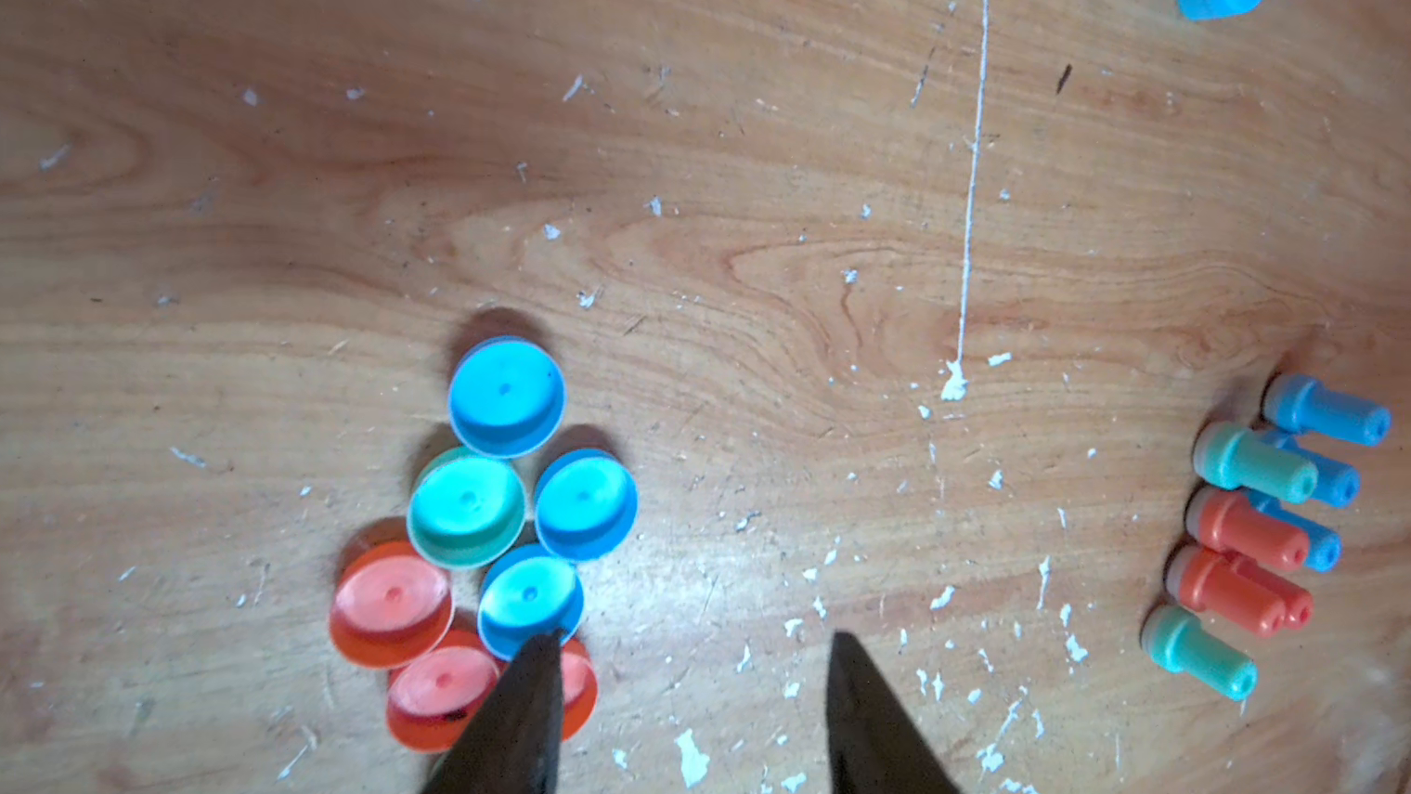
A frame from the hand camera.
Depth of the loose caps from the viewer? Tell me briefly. 152 mm, roughly.
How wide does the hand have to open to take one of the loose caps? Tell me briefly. 27 mm wide.
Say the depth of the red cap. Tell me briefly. Depth: 157 mm.
